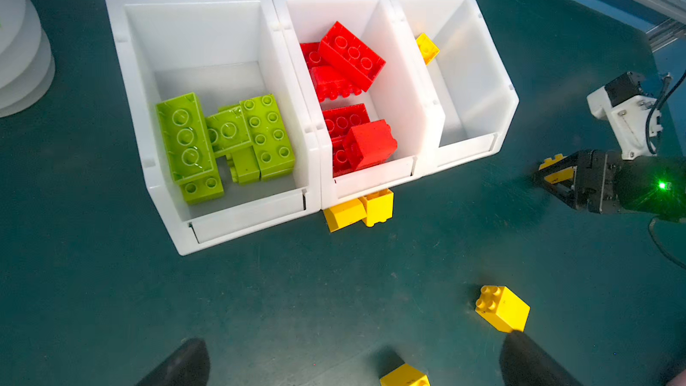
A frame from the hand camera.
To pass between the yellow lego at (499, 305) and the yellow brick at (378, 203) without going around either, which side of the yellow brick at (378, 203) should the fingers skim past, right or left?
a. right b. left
a
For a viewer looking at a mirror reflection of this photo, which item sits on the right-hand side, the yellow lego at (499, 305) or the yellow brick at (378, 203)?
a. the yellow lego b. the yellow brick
b
